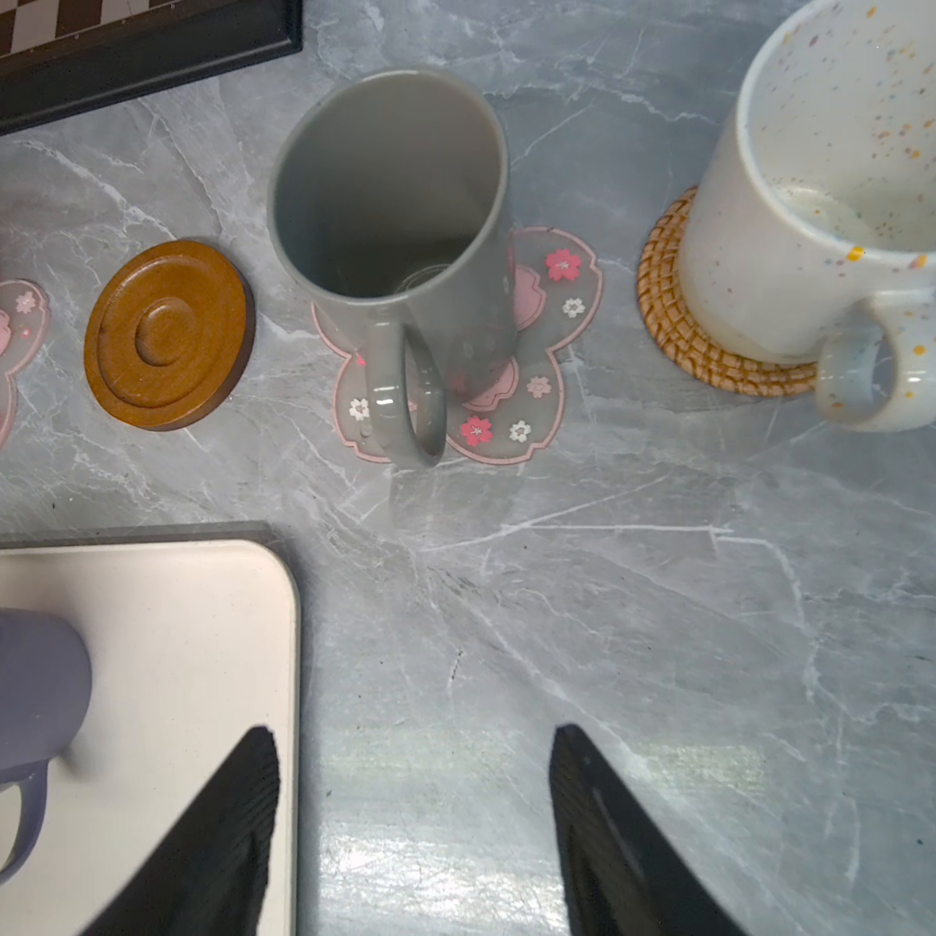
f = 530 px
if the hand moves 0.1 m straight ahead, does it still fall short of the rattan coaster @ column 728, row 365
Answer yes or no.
yes
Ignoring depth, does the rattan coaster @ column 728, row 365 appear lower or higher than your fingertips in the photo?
higher
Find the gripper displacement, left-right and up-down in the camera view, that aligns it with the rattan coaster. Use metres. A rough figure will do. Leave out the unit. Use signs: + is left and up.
[-0.15, 0.01]
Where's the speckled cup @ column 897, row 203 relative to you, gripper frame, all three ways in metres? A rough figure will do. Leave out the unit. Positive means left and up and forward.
[-0.20, 0.08, 0.17]
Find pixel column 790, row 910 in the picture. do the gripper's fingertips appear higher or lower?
higher
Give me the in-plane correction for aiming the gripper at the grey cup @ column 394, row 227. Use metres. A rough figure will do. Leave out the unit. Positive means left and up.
[0.01, 0.07]
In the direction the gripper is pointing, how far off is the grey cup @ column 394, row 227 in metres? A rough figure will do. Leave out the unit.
0.19
